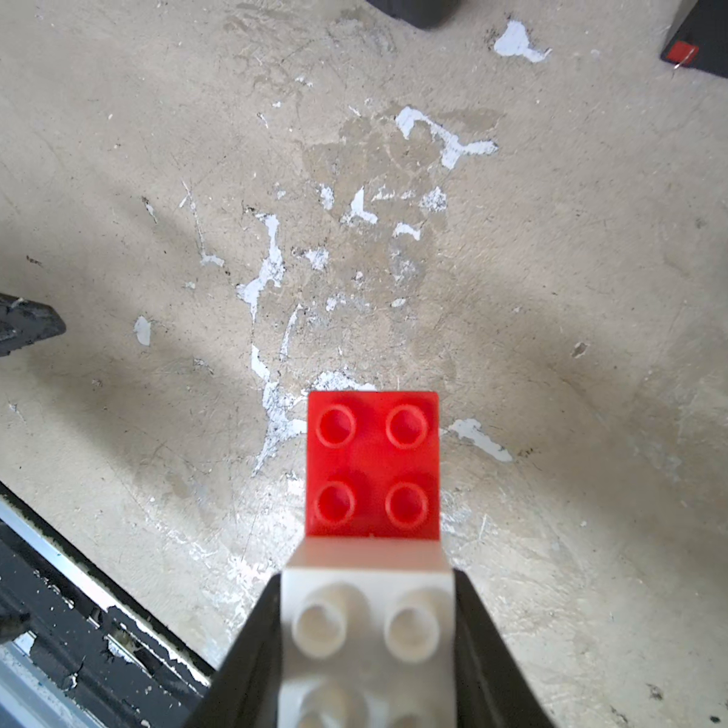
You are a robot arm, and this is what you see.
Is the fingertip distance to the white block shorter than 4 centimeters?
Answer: yep
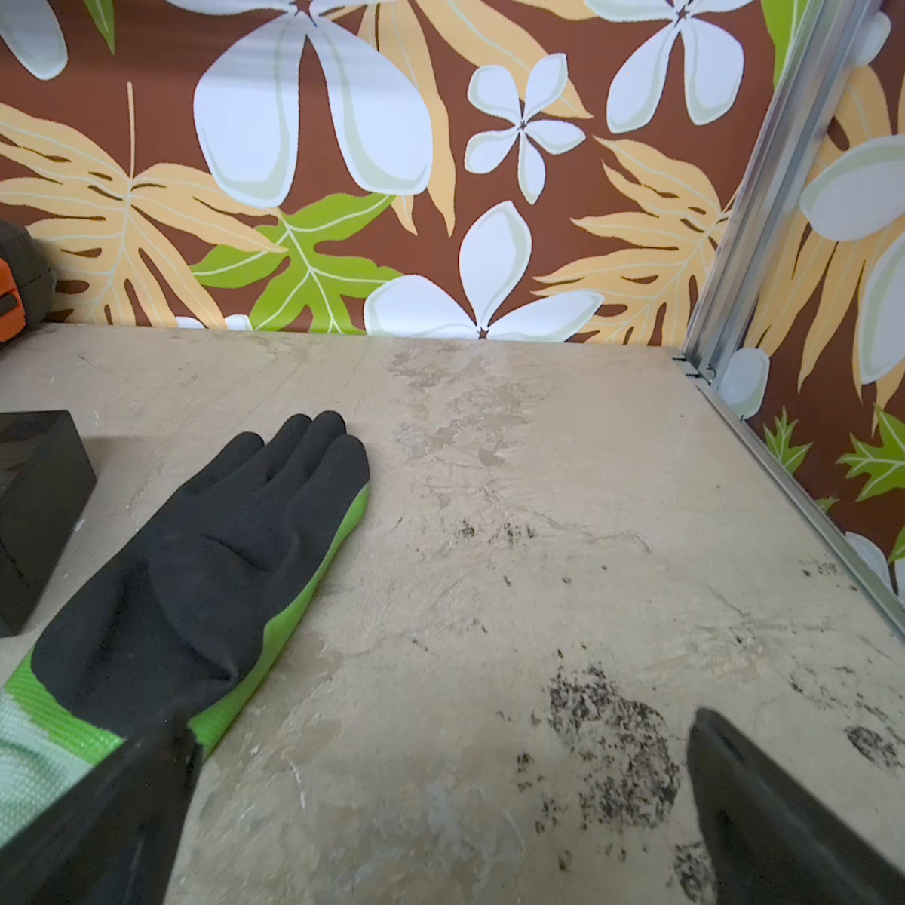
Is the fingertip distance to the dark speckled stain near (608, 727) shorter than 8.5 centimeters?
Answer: nope
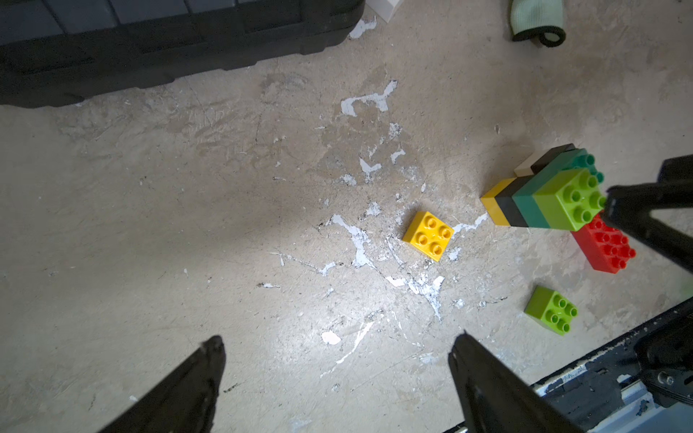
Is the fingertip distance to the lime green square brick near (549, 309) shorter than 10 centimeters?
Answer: nope
